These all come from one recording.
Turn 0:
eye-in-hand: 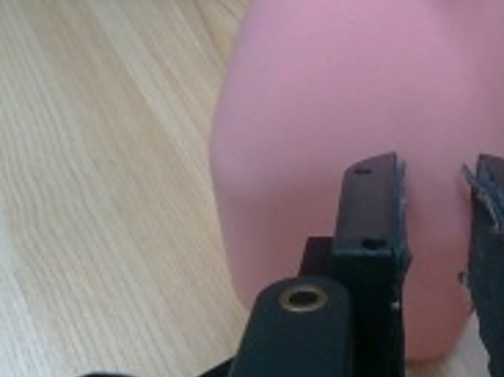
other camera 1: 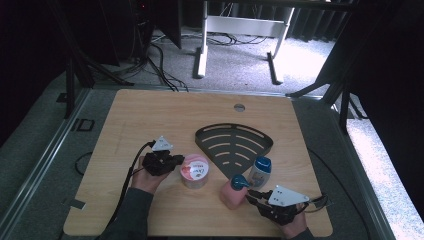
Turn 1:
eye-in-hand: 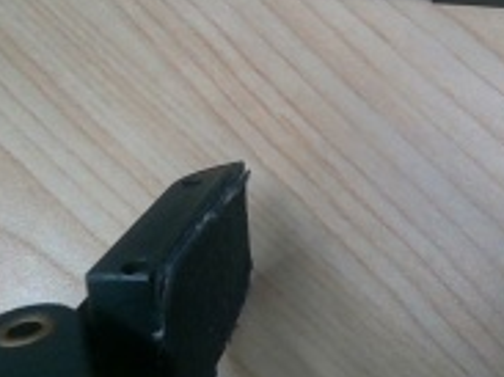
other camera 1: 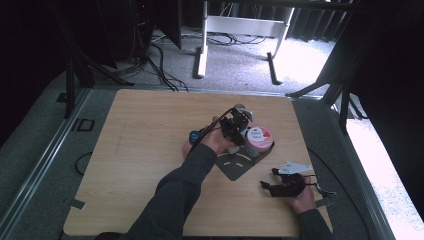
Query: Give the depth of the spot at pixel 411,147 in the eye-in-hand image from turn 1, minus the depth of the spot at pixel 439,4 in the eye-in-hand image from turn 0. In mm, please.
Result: 31 millimeters
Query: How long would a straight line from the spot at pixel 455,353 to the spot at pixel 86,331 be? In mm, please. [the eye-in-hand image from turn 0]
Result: 103 millimeters
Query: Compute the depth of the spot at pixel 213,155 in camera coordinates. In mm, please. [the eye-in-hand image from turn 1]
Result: 124 millimeters
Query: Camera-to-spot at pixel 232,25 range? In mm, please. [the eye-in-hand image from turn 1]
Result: 140 millimeters
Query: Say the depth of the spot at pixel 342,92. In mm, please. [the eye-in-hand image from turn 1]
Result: 126 millimeters
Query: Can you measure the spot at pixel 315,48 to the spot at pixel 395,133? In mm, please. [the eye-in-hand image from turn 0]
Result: 18 millimeters
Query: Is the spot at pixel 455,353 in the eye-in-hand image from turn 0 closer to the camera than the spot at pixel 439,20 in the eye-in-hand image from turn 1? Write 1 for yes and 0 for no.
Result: 0
